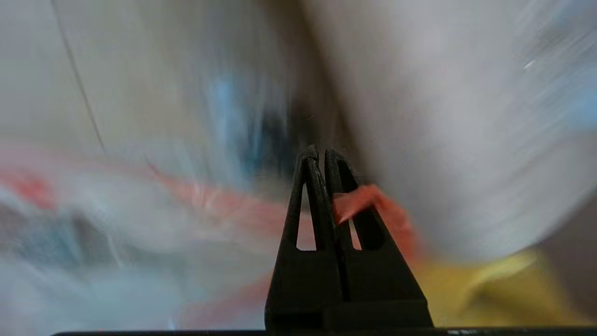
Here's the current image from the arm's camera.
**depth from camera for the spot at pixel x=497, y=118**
About 18.1 cm.

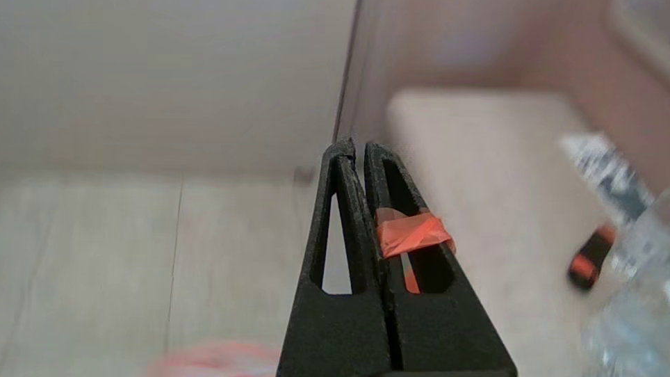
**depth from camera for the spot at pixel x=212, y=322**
About 96.3 cm.

